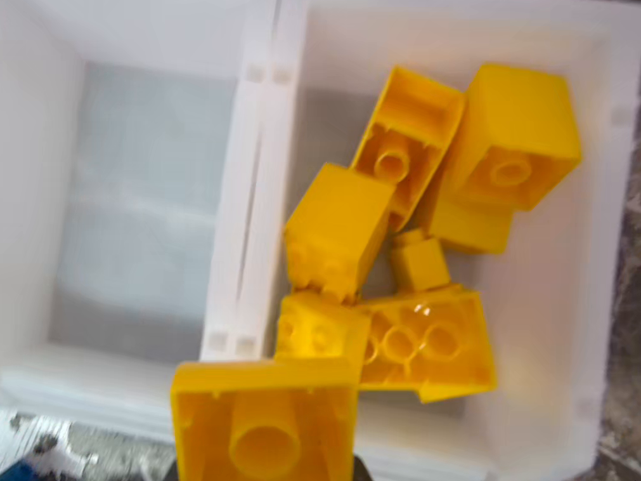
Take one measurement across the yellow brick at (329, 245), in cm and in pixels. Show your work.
Physical span ≈ 4.8 cm
Opposite edges: (314, 289), (355, 172)
Span in the image = √((355 - 314)² + (289 - 172)²) = 124 px
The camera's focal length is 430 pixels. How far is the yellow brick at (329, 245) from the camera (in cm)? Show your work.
Distance = focal length × physical span / span in the image = 430 × 4.8 / 124 = 16.6 cm
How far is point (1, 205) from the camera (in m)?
0.182
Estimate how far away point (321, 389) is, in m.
0.073
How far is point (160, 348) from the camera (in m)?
0.227
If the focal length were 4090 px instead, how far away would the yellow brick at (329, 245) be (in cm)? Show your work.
Distance = focal length × physical span / span in the image = 4090 × 4.8 / 124 = 158.3 cm
